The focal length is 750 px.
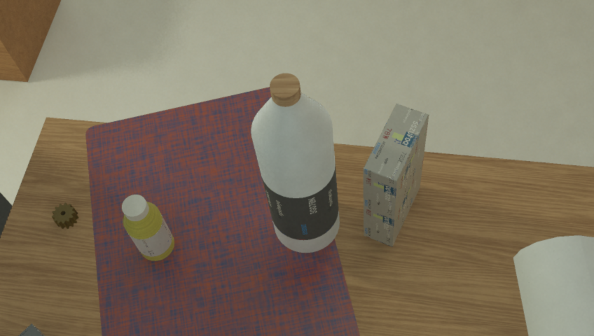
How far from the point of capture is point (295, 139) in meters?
0.772

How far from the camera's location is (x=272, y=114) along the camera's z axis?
76.5 cm

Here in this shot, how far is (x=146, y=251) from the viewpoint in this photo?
3.198ft

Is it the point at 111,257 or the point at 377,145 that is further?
the point at 111,257

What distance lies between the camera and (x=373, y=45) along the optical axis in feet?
7.057

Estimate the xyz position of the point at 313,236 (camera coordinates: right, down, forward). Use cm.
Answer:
(2.1, 8.7, 94.9)

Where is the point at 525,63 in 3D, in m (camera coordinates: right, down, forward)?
(0.632, -0.289, 2.077)

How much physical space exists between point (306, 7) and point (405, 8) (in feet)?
0.958

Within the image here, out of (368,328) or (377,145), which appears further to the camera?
(368,328)

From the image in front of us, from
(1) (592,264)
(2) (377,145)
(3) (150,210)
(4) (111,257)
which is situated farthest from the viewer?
(4) (111,257)

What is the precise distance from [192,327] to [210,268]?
82 mm

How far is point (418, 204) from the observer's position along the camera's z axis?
39.80 inches

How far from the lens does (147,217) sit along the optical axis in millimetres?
922

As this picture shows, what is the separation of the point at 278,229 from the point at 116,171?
27.0cm

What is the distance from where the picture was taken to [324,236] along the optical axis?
964mm

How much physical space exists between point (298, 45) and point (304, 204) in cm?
136.5

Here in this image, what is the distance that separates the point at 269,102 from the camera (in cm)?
77.2

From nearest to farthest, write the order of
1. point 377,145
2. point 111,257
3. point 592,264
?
point 592,264 → point 377,145 → point 111,257

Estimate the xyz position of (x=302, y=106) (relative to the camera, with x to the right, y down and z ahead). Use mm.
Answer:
(5, -63, 761)

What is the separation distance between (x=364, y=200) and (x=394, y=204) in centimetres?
4.4

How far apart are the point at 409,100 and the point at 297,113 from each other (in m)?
1.330

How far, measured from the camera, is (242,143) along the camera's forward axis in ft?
3.550
